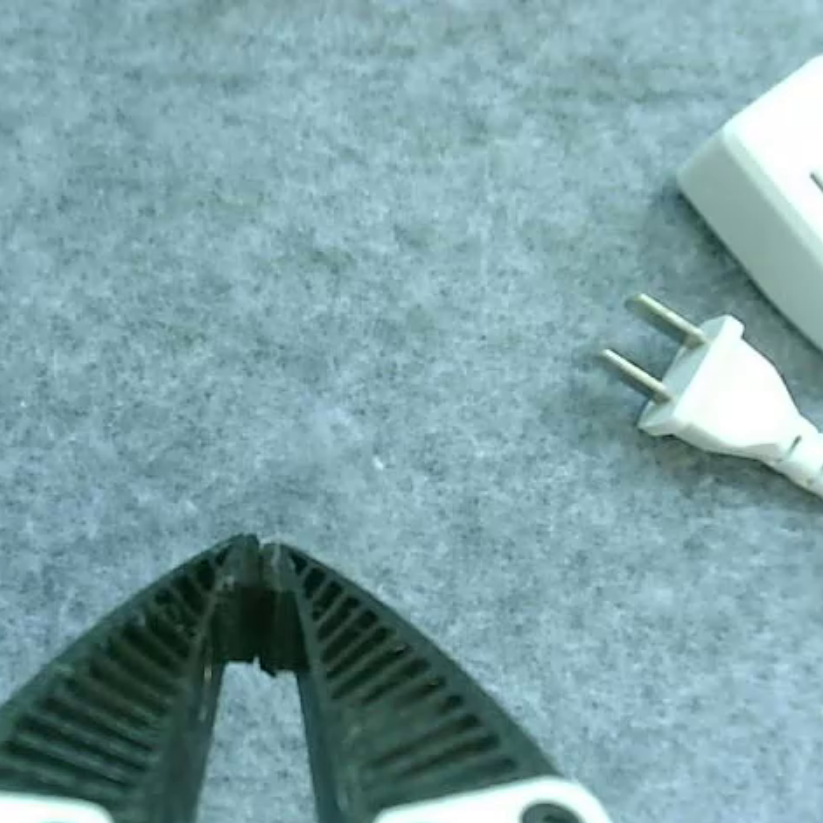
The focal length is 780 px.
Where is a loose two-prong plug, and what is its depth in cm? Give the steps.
Pixel: (719, 394)
Opposite edges: (715, 454), (755, 349)
Span in the image = sqrt((755 - 715)^2 + (454 - 349)^2) = 112 px
True span: about 2.0 cm
Depth = focal length * true span / span in the image = 780 * 2.0 / 112 = 13.9 cm
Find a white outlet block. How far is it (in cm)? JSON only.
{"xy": [788, 184], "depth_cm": 13.8}
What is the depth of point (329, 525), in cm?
14.6
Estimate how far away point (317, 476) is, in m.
0.147
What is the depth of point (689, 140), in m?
0.163
